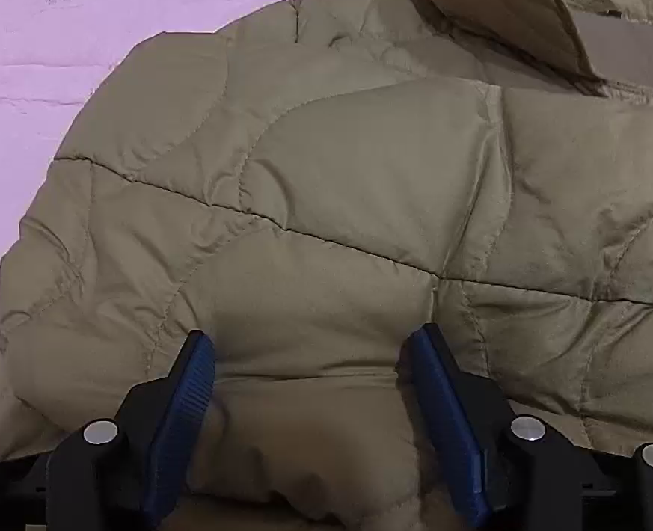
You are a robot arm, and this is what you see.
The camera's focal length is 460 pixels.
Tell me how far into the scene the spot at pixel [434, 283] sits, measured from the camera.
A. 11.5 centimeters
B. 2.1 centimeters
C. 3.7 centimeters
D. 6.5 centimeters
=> A. 11.5 centimeters
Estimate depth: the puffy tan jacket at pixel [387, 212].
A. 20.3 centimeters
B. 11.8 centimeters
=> B. 11.8 centimeters
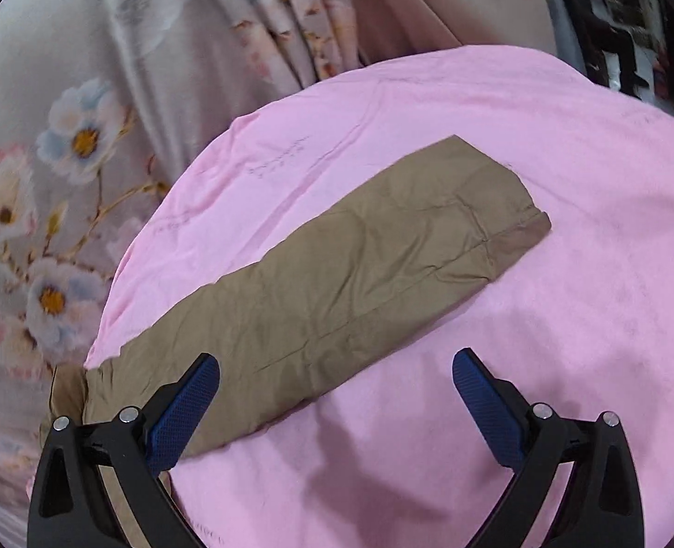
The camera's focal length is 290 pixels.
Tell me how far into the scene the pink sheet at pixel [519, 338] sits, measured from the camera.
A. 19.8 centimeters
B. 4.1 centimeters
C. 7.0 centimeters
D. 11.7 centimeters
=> D. 11.7 centimeters
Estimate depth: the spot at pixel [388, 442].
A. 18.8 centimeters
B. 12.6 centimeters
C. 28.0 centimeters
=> B. 12.6 centimeters
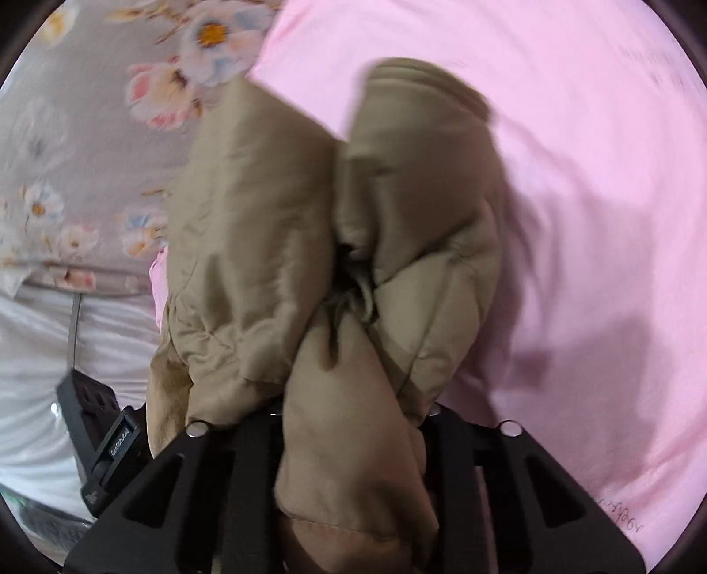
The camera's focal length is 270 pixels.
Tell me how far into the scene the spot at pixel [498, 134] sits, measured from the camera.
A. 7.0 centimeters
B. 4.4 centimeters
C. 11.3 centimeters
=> C. 11.3 centimeters
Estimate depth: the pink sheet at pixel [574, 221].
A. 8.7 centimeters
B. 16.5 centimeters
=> A. 8.7 centimeters
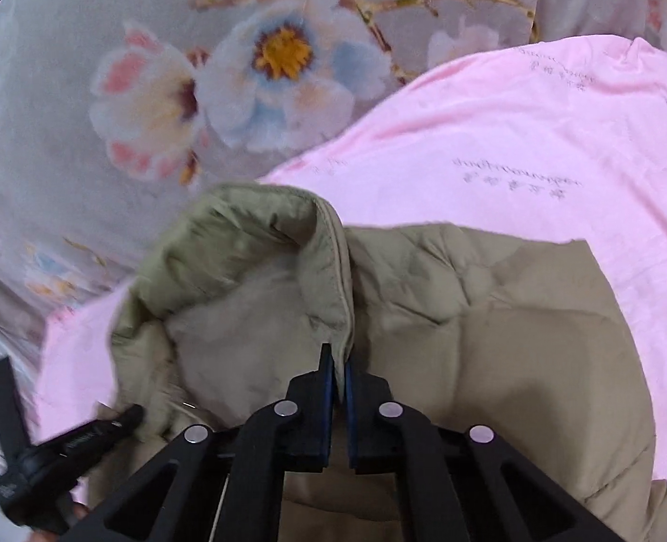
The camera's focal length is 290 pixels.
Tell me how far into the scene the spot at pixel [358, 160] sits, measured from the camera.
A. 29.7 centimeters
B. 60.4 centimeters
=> A. 29.7 centimeters
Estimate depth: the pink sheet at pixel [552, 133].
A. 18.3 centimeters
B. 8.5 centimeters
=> A. 18.3 centimeters
